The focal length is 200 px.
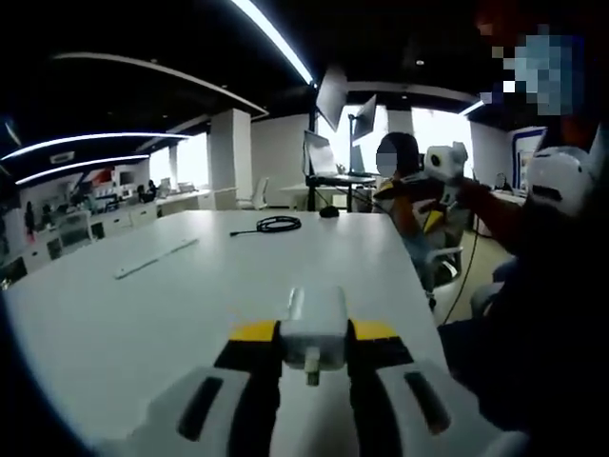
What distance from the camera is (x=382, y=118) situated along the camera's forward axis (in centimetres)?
412.8

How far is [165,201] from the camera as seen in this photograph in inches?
91.36

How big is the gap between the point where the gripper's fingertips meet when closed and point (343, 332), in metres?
0.04

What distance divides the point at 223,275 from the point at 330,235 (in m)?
0.31

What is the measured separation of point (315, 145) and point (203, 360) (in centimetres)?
102.8

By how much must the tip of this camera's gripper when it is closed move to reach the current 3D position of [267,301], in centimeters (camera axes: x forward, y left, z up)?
(14.4, 5.6, -5.2)

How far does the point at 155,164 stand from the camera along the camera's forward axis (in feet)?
17.84

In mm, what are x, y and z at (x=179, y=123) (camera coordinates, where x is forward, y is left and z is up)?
(4075, 3538, 2876)

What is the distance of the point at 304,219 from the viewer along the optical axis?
75.7cm

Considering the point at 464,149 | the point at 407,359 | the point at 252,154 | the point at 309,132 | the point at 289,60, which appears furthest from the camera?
the point at 252,154

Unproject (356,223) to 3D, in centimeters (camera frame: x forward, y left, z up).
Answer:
(67.1, -16.0, 1.9)

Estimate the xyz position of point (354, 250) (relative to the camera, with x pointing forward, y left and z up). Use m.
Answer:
(0.437, -0.100, -0.048)

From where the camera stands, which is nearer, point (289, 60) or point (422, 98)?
point (289, 60)

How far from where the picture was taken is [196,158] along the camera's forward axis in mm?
5115

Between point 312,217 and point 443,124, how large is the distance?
16.884ft

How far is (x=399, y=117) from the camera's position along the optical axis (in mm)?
4038

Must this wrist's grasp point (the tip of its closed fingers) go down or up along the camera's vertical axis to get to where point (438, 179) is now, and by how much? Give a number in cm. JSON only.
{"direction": "up", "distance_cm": 14.3}

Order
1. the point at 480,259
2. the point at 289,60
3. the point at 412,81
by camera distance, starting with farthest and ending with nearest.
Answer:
the point at 412,81 → the point at 289,60 → the point at 480,259

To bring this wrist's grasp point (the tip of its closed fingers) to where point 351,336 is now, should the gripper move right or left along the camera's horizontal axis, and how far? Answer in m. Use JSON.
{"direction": "right", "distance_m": 0.024}

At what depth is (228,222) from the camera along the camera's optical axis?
0.76 meters

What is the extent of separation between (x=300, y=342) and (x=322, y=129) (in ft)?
17.03

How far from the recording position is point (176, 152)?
5.22 meters

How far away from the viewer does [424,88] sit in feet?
9.48

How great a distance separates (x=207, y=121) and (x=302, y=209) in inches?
166.77

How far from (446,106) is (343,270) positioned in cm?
540.6

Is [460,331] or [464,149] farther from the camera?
[460,331]

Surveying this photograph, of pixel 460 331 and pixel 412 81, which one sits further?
pixel 412 81
